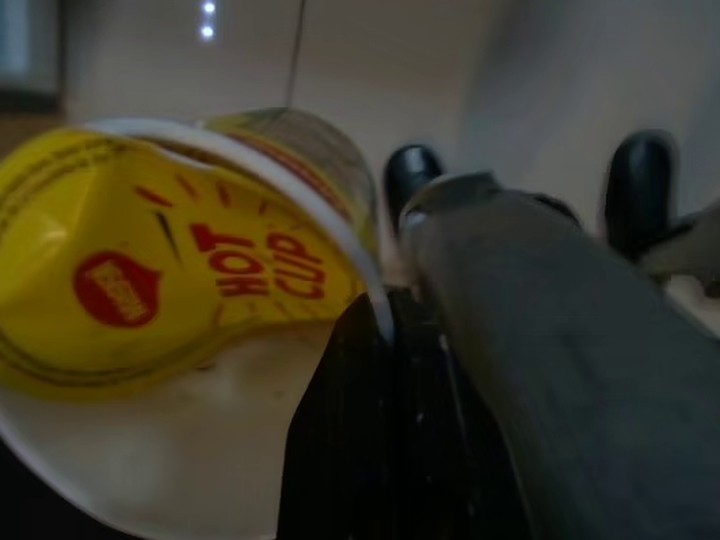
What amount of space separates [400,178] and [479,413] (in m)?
0.58

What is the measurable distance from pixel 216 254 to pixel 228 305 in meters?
0.02

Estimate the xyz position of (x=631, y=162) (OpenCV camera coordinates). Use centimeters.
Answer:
(31.4, -12.5, 63.7)

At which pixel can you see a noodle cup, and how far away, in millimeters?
[144, 301], 129 millimeters

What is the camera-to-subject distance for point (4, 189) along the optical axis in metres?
0.10

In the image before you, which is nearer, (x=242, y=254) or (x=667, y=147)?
(x=242, y=254)

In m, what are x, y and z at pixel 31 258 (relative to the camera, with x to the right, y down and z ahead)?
(-0.064, -0.002, 0.106)

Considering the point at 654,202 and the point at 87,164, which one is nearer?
the point at 87,164

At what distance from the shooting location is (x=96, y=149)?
4.04 inches

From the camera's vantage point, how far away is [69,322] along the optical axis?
11.7cm

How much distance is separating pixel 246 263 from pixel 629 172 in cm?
61.3

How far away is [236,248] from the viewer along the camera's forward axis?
13.3 centimetres

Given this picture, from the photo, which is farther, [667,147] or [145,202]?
[667,147]

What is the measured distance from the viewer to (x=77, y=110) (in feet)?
2.08

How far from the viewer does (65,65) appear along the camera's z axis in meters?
0.62

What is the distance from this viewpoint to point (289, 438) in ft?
0.25

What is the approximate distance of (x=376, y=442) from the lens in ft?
0.23
